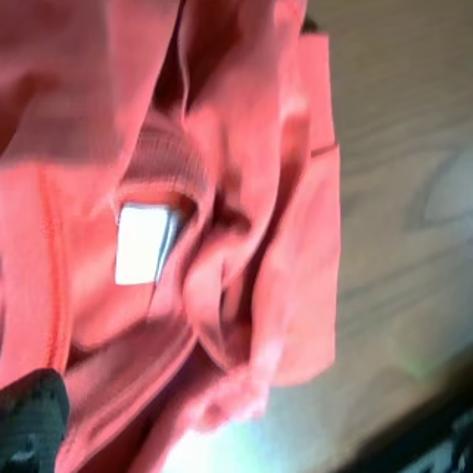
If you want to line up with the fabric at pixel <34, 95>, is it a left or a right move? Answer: left
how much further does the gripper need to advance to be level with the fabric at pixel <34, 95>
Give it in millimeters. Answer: 83
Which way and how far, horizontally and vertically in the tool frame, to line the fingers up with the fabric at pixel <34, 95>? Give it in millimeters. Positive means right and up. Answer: (-77, 42)
